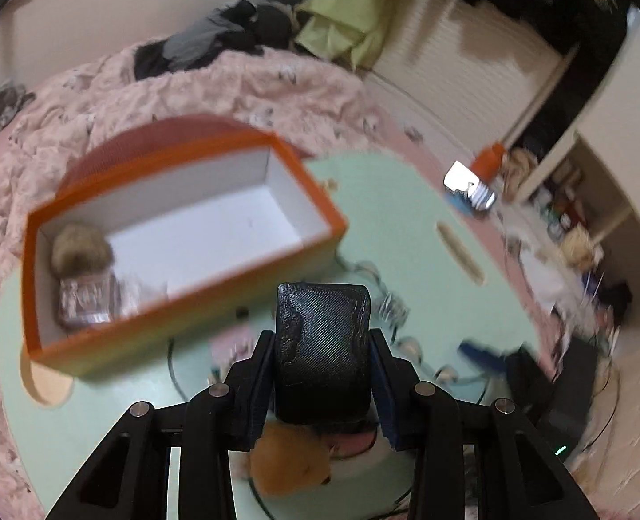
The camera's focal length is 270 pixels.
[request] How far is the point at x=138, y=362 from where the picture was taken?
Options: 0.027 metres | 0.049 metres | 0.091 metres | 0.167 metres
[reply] 0.167 metres
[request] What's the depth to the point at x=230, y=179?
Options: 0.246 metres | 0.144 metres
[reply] 0.246 metres
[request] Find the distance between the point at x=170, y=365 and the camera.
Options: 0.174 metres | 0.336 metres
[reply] 0.174 metres
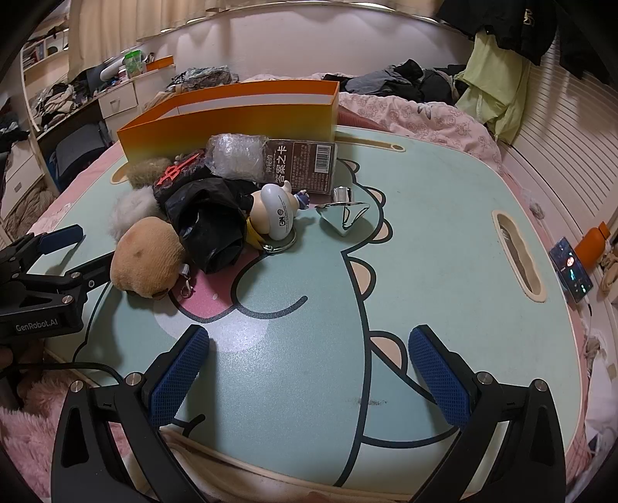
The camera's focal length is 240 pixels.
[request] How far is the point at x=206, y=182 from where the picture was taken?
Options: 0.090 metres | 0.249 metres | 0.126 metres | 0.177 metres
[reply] 0.126 metres
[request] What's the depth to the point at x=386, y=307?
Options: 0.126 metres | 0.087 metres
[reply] 0.126 metres
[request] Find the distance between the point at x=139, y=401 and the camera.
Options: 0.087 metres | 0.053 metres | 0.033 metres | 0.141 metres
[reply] 0.053 metres
